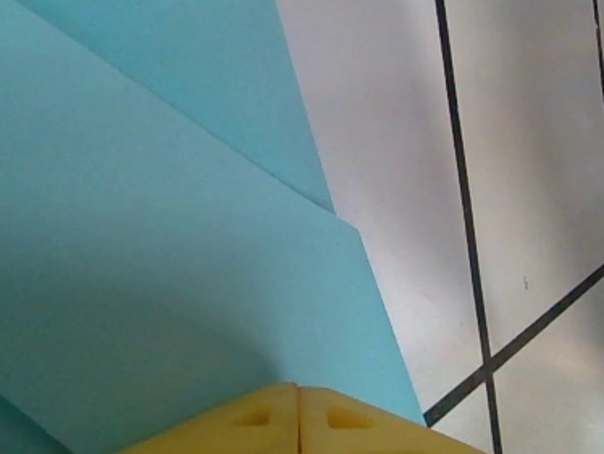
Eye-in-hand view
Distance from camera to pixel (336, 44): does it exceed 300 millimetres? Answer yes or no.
No.

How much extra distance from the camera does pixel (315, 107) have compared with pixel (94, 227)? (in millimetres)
30

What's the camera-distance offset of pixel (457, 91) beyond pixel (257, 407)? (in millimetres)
59

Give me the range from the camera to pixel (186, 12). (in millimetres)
89

